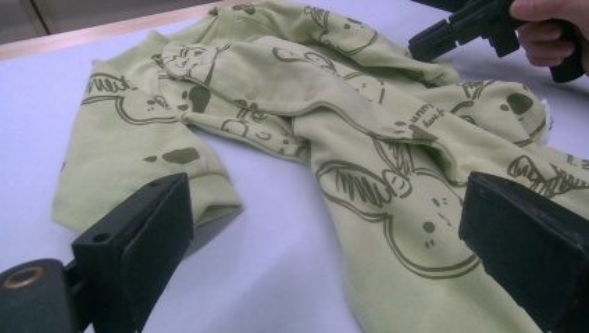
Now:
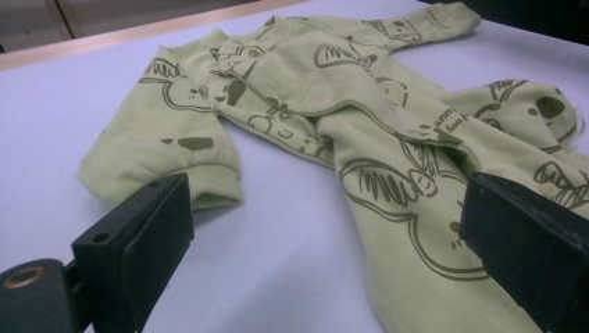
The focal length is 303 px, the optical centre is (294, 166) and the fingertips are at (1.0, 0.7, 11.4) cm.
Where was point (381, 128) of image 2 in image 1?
[355, 128]
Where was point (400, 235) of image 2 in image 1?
[376, 234]
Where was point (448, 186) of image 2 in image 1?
[423, 184]
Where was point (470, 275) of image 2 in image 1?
[443, 273]
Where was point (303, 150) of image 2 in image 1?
[283, 151]
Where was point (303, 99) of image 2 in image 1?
[273, 96]
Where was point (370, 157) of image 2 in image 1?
[344, 159]
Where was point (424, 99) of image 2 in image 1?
[401, 94]
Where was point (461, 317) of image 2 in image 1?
[435, 314]
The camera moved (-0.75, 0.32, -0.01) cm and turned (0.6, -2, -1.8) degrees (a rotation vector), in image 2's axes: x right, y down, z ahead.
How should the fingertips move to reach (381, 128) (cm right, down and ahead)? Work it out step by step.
In image 1: (355, 128)
Lens distortion: small
Corrected for the turn = (355, 128) rotated by (-0.6, 2, 1.8) degrees = (367, 133)
Shift in x = 367 - 381 = -14 px
Pixels from centre = 367 - 294 = 73 px
Depth = (focal length × move right - pixels from centre × move ahead) / shift = (303 × (-0.75) - 73 × (-0.01)) / (-14) = (-227.25 - (-0.73)) / (-14) = -226.52 / (-14) = 16.2 cm
Right of the camera = (x - centre x) × depth / focal length = (381 - 294) × 16.2 / 303 = 4.7 cm
Down from the camera = (y - centre y) × depth / focal length = (128 - 166) × 16.2 / 303 = -2.0 cm
From the fingertips = (right, down, depth) - fingertips = (4.7, -2.0, 16.2) - (1.0, 0.7, 11.4) = (3.7, -2.7, 4.8) cm
Between the fingers? no
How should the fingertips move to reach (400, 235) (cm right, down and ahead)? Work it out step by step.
In image 1: (376, 234)
Lens distortion: small
Corrected for the turn = (376, 234) rotated by (-0.6, 2, 1.8) degrees = (385, 241)
Shift in x = 385 - 400 = -15 px
Pixels from centre = 385 - 294 = 91 px
Depth = (focal length × move right - pixels from centre × move ahead) / shift = (303 × (-0.75) - 91 × (-0.01)) / (-15) = (-227.25 - (-0.91)) / (-15) = -226.34 / (-15) = 15.1 cm
Right of the camera = (x - centre x) × depth / focal length = (400 - 294) × 15.1 / 303 = 5.3 cm
Down from the camera = (y - centre y) × depth / focal length = (235 - 166) × 15.1 / 303 = 3.4 cm
From the fingertips = (right, down, depth) - fingertips = (5.3, 3.4, 15.1) - (1.0, 0.7, 11.4) = (4.3, 2.7, 3.7) cm
Between the fingers? no
